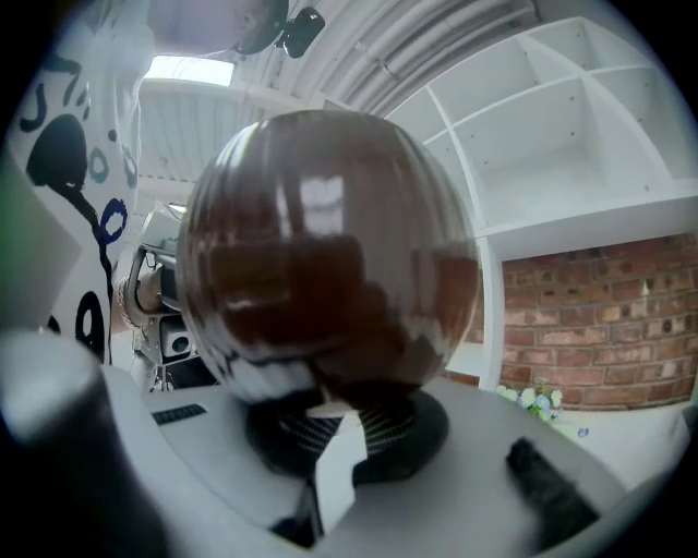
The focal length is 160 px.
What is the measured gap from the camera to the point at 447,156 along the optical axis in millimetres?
402

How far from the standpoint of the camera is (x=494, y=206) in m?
0.413

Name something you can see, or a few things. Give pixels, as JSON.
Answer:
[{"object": "round brown cup", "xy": [327, 245]}]

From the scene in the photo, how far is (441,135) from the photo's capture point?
33.8 cm

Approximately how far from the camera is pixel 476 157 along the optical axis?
0.375m

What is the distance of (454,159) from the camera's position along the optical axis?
0.407m

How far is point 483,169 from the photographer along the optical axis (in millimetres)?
410
